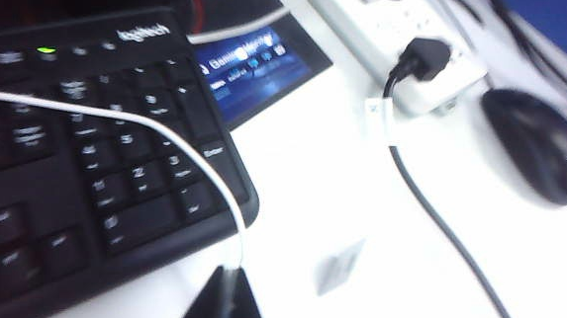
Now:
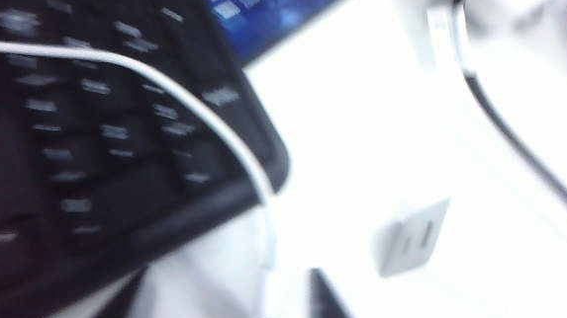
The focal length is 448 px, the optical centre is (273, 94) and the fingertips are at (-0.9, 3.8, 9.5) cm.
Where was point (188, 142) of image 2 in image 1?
[188, 183]
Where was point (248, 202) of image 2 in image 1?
[229, 229]
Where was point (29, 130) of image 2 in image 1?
[77, 166]
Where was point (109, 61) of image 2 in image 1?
[133, 120]
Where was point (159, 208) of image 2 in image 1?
[167, 228]
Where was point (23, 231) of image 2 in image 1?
[71, 238]
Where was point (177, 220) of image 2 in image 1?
[179, 238]
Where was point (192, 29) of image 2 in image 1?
[194, 100]
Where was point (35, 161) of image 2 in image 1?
[82, 188]
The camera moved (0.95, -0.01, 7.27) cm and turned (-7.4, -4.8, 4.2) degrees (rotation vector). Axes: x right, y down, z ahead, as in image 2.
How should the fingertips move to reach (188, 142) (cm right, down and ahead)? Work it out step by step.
Match in image 1: (188, 183)
Lens distortion: small
With the camera's turn undone = (188, 183) rotated by (7.4, 4.8, -4.2) degrees = (232, 128)
Disparity in x = 232 - 188 = 44 px
Pixels from centre = 232 - 273 = -41 px
Depth = (focal length * move right - pixels from centre * move ahead) / disparity = (448 * 0.95 - (-41) * 7.27) / 44 = (425.6 - (-298.07)) / 44 = 723.67 / 44 = 16.4 cm
Right of the camera = (x - centre x) * depth / focal length = (188 - 273) * 16.4 / 448 = -3.1 cm
Down from the camera = (y - centre y) * depth / focal length = (142 - 94) * 16.4 / 448 = 1.8 cm
From the fingertips = (right, down, depth) - fingertips = (-3.1, 1.8, 16.4) - (-0.9, 3.8, 9.5) = (-2.2, -2.0, 6.9) cm
Between the fingers? no
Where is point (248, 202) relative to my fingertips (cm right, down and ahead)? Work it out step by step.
Match in image 1: (229, 229)
Lens distortion: small
With the camera's turn undone = (229, 229) rotated by (7.4, 4.8, -4.2) degrees = (275, 169)
Disparity in y = 169 - 202 = -33 px
Pixels from centre = 169 - 94 = 75 px
Depth = (focal length * move down - pixels from centre * move ahead) / disparity = (448 * (-0.01) - 75 * 7.27) / (-33) = (-4.48 - 545.25) / (-33) = -549.73 / (-33) = 16.7 cm
Right of the camera = (x - centre x) * depth / focal length = (248 - 273) * 16.7 / 448 = -0.9 cm
Down from the camera = (y - centre y) * depth / focal length = (202 - 94) * 16.7 / 448 = 4.0 cm
From the fingertips = (right, down, depth) - fingertips = (-0.9, 4.0, 16.7) - (-0.9, 3.8, 9.5) = (0.0, 0.2, 7.2) cm
Between the fingers? no
